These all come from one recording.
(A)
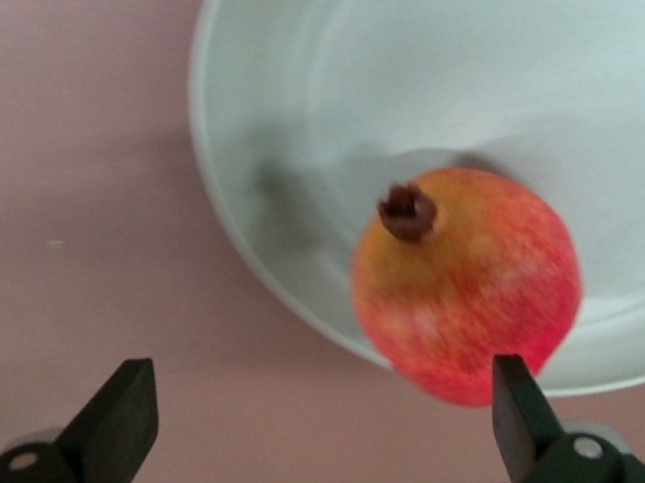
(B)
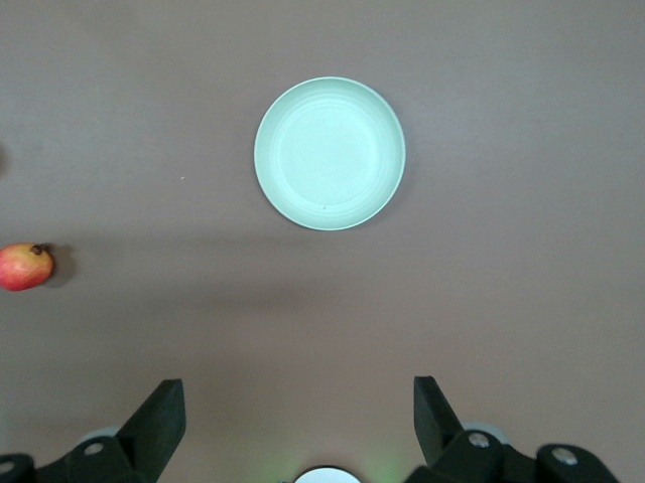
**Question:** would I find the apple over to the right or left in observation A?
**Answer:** Right

